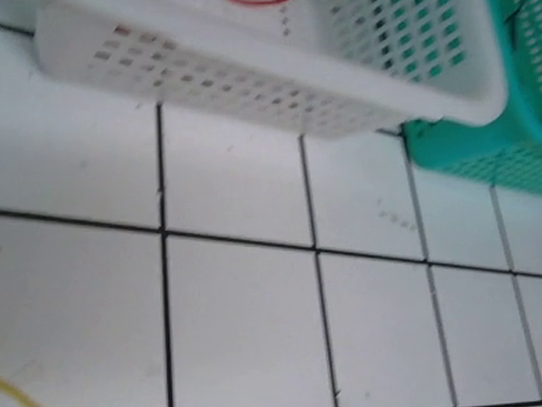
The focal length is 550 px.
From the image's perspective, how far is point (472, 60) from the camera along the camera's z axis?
0.32m

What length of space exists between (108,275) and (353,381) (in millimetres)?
154

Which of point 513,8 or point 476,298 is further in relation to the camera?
point 513,8

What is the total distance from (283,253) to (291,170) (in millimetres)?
57

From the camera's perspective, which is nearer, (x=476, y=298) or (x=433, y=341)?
(x=433, y=341)

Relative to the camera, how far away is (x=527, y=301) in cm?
43.8

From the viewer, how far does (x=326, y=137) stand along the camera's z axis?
0.35 metres

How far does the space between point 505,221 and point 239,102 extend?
0.28m

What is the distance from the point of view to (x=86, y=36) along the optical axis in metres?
0.22

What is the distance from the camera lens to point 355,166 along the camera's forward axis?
15.00 inches

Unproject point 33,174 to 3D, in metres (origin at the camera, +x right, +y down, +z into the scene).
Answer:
(-0.111, -0.014, 0.250)

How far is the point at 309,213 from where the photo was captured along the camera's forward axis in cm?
34.1

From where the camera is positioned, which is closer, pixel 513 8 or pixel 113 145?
pixel 113 145

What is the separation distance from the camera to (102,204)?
26.4 cm

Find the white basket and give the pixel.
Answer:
[211,68]

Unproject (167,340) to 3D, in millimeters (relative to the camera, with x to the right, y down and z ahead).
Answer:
(-50, 66, 256)

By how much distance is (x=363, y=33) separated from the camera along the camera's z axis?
0.38 m

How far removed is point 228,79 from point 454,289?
0.766 feet
